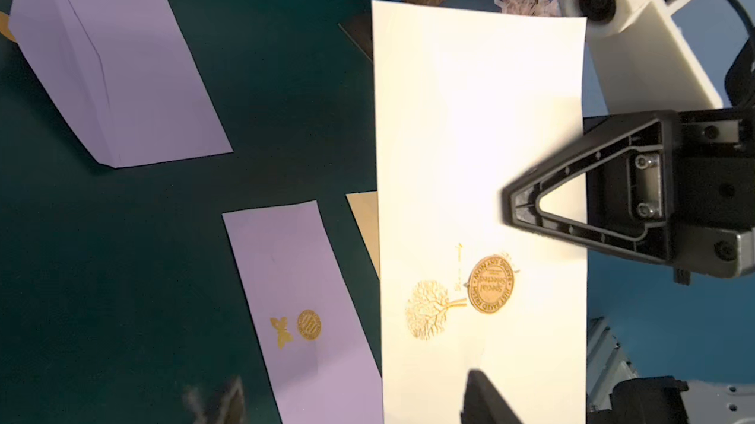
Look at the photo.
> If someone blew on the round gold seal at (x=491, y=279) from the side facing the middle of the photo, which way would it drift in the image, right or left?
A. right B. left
A
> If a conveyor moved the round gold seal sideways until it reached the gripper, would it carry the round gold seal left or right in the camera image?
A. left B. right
A
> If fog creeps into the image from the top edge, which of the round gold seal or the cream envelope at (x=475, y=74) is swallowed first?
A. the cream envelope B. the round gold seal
A
